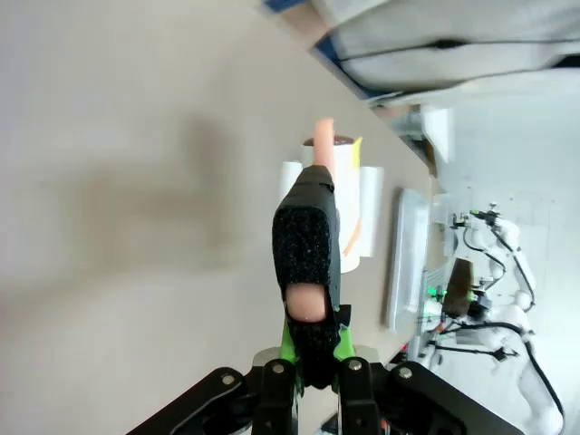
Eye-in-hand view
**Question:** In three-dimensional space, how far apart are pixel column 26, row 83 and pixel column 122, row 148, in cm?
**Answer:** distance from pixel column 26, row 83 to pixel column 122, row 148 is roughly 9.0 cm

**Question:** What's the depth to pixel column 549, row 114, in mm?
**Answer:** In camera coordinates, pixel column 549, row 114 has a depth of 2959 mm.

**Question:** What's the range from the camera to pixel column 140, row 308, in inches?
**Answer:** The camera sees pixel column 140, row 308 at a depth of 9.5 in.

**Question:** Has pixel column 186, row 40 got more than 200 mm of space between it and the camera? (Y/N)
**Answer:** Y

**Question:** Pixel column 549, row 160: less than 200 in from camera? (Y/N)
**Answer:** Y

